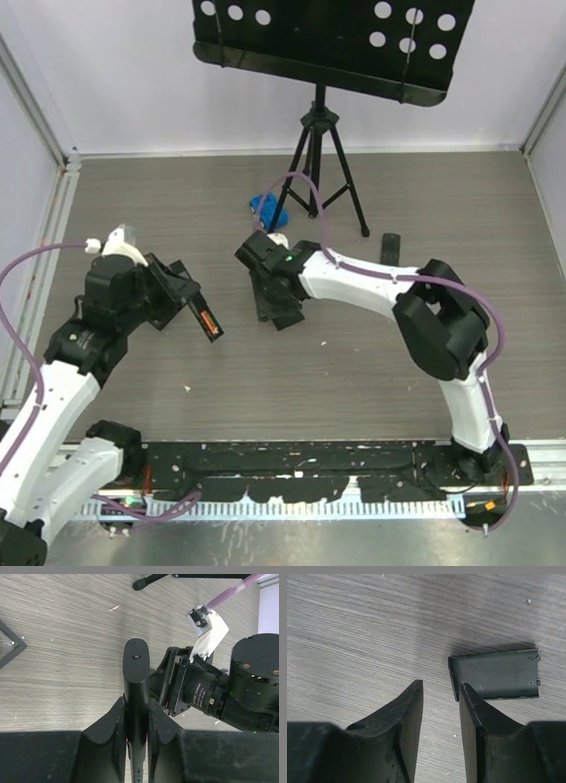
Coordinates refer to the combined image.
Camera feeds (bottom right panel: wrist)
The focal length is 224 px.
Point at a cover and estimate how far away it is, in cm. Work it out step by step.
Position in the image: (496, 675)
Endpoints: (451, 680), (538, 672)
Apparent span = √((538 - 451)² + (680 - 672)²) = 87 px
Real span ≈ 6.3 cm
Depth = focal length · real span / apparent span = 224 · 6.3 / 87 = 16.2 cm
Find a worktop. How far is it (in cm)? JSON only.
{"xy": [328, 613], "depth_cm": 16.7}
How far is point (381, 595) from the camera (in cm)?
15.4
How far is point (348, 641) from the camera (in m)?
0.175
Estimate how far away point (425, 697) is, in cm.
18.8
